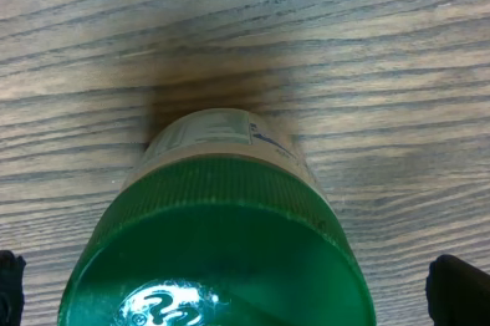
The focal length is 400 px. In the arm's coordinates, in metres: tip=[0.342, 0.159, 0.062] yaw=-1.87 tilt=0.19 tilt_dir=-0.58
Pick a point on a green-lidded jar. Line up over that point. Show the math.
Green-lidded jar: at (218, 270)
Going straight down, the gripper lands at: (234, 273)
Error right in the picture ≈ -0.003 m
Error up in the picture ≈ 0.014 m
Picture right, in the arm's axes = (cos(yaw), sin(yaw)) = (cos(-1.87), sin(-1.87)) = (-0.295, -0.956)
Picture up, in the arm's axes = (-sin(yaw), cos(yaw)) = (0.956, -0.295)
Move = error right × picture right + error up × picture up = -0.003 × (-0.295, -0.956) + 0.014 × (0.956, -0.295) = (0.014, -0.001) m
Target = tip + move = (0.342, 0.159) + (0.014, -0.001) = (0.356, 0.158) m
Length of the move = √(0.014² + (-0.001)²) = 0.014 m
Lined up before the move (within 0.02 m)? 0.014 < 0.02, so yes
